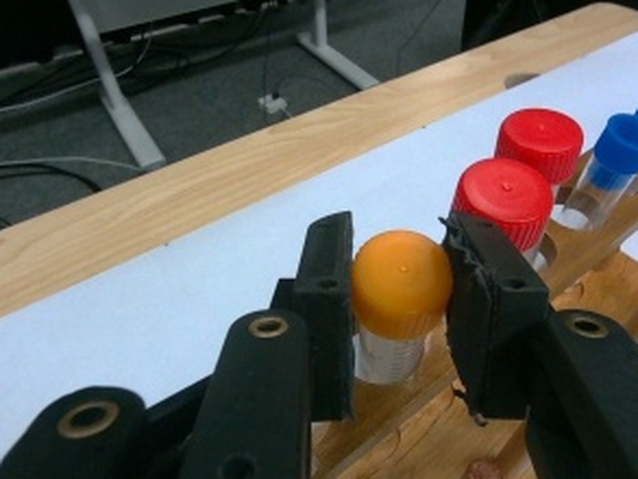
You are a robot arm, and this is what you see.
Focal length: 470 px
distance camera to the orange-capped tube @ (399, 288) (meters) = 0.08
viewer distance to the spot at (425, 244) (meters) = 0.09
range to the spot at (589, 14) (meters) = 0.53
